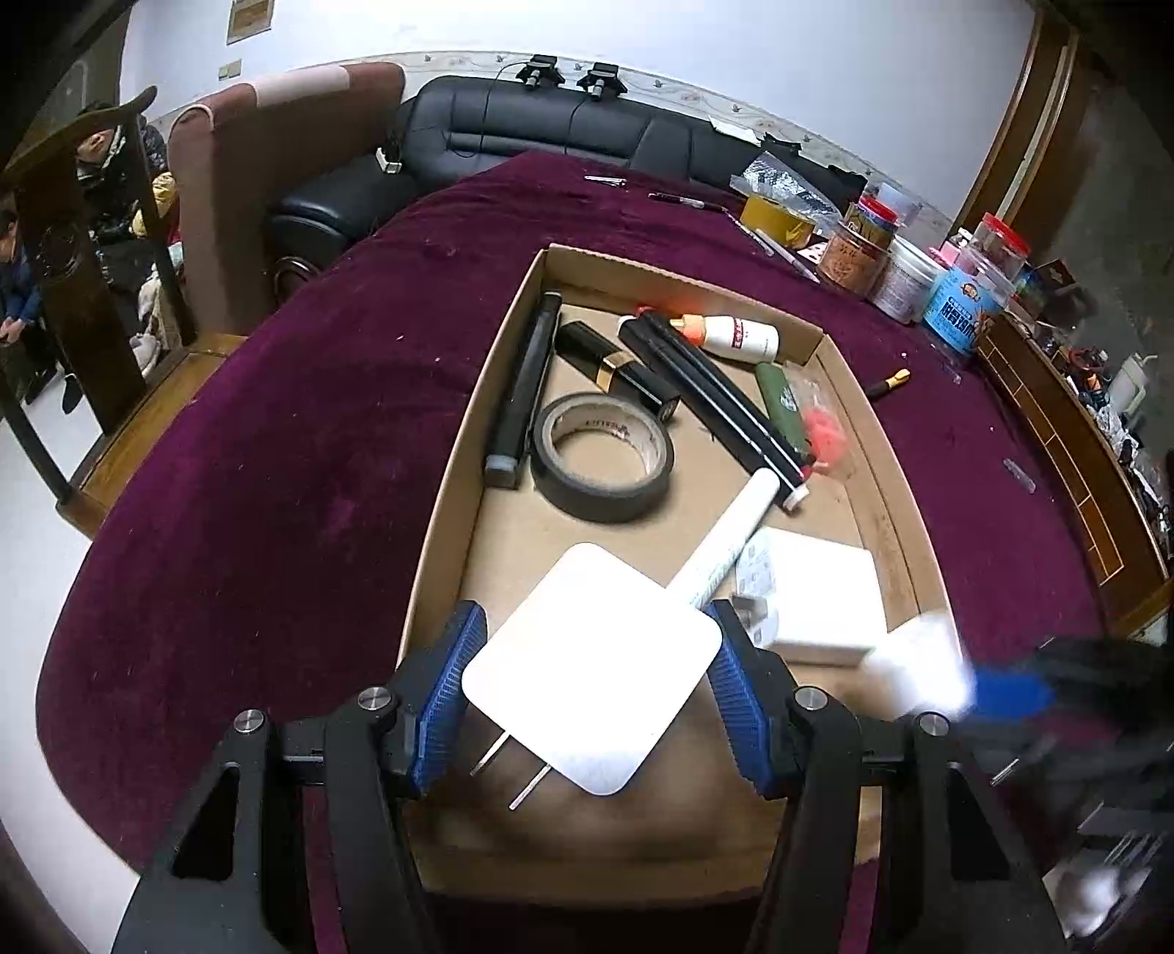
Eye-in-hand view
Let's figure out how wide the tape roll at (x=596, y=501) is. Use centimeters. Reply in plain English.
In reality, the tape roll at (x=596, y=501) is 5.3 cm wide.
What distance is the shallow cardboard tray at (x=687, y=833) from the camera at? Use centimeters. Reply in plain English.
In camera coordinates, the shallow cardboard tray at (x=687, y=833) has a depth of 11.0 cm.
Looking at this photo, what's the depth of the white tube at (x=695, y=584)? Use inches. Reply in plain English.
The white tube at (x=695, y=584) is at a depth of 5.9 in.
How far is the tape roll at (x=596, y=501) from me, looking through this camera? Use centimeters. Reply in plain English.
The range from the camera to the tape roll at (x=596, y=501) is 16.2 cm.
